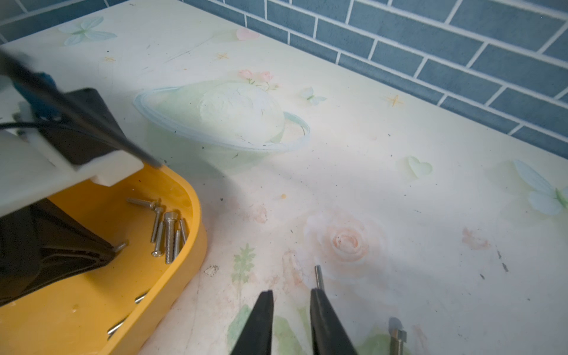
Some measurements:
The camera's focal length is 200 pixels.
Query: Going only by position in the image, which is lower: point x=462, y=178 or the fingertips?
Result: In the image, the fingertips appear lower than point x=462, y=178.
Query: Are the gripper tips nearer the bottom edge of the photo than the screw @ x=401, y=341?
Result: No.
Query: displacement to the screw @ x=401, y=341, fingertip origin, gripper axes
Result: 99 millimetres to the right, 104 millimetres down and 36 millimetres forward from the fingertips.
